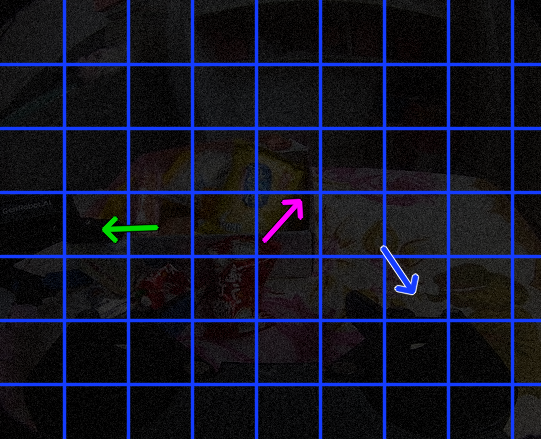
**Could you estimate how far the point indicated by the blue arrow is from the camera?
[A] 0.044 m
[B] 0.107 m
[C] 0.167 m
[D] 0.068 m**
[C]

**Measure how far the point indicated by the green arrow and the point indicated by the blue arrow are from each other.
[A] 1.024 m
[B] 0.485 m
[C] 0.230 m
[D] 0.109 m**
[C]

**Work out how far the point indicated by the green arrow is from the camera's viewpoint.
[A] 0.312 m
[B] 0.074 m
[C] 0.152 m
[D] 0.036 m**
[C]

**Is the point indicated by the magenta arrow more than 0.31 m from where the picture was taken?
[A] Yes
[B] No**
[B]

